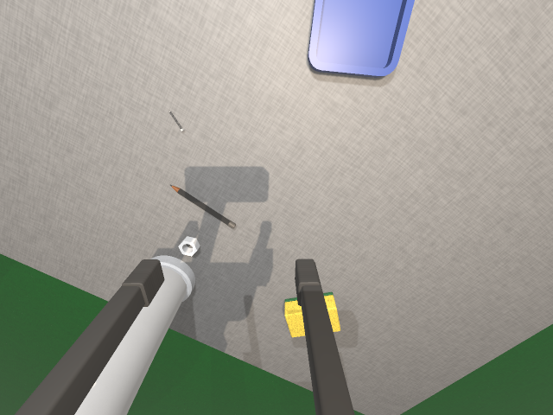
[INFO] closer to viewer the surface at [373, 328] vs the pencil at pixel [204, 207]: The pencil at pixel [204, 207].
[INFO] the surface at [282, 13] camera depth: 248 mm.
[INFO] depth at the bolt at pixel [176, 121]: 293 mm.
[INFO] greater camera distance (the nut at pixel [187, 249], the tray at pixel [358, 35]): The nut.
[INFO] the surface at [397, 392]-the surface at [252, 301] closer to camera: The surface at [252, 301].
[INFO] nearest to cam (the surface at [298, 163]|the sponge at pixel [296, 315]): The surface at [298, 163].
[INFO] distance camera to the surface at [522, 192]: 318 mm.
